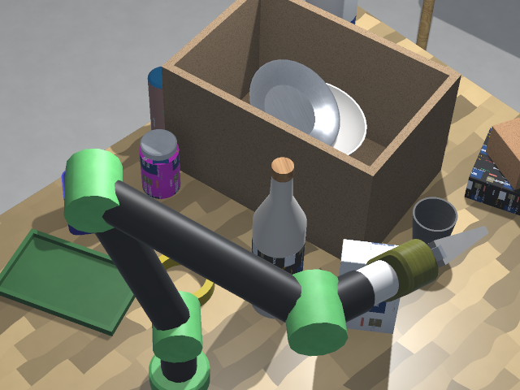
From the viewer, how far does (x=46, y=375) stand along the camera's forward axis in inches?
64.19

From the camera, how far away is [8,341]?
166.7 centimetres

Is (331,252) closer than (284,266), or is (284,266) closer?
(284,266)

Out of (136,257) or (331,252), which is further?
(331,252)

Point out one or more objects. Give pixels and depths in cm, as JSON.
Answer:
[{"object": "plate", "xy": [296, 98], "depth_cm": 183.8}, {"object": "cup", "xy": [433, 219], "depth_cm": 177.7}]

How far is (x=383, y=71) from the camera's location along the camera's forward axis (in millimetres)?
1820

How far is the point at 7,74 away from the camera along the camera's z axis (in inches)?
115.86

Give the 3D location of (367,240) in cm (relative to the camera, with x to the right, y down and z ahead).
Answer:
(16.4, 7.0, 173.0)

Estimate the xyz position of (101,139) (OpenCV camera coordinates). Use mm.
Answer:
(-392, -137, 2800)

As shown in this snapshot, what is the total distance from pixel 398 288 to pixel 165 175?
1.960 ft

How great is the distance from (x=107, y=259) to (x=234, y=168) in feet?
0.802

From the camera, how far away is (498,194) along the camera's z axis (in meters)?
1.832

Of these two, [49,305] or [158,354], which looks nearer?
[158,354]

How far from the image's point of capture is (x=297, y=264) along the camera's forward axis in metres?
1.621

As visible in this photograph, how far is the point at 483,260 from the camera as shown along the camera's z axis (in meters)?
1.785

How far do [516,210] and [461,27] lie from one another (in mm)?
1361

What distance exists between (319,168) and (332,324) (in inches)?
18.76

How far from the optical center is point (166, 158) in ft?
5.842
